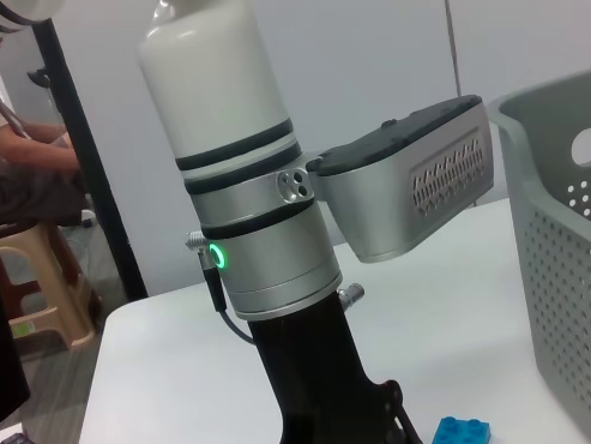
<question>What's the depth of the surface at 272,42 in this frame?
(1) 0.41 meters
(2) 1.36 meters
(3) 0.75 meters
(4) 0.23 meters</question>
<answer>(3) 0.75 meters</answer>
<question>What's the distance between the surface at 590,0 and the surface at 119,234?
(1) 0.42 meters
(2) 0.79 meters</question>
<answer>(2) 0.79 meters</answer>
<question>what's the real distance the surface at 109,265 to the surface at 272,42
(1) 2.38 meters
(2) 1.47 meters</question>
<answer>(1) 2.38 meters</answer>
<question>Length of the straight line joining the surface at 14,64 and the surface at 82,313?
(1) 1.51 meters
(2) 0.99 meters</question>
<answer>(1) 1.51 meters</answer>
<question>Looking at this photo, is the surface at 468,173 or the surface at 14,64 farther from where the picture was taken?
(1) the surface at 14,64
(2) the surface at 468,173</question>
<answer>(1) the surface at 14,64</answer>
<question>Which is further off, the surface at 82,313 or the surface at 119,234?
(1) the surface at 119,234
(2) the surface at 82,313</question>
<answer>(2) the surface at 82,313</answer>
<question>For this image, is the surface at 590,0 less than 0.6 meters away from the camera?
(1) No
(2) Yes</question>
<answer>(1) No</answer>
<question>How far into the scene is the surface at 109,265, counting from the camera?
(1) 4.24 meters
(2) 6.02 meters
(3) 2.99 meters</question>
<answer>(3) 2.99 meters</answer>
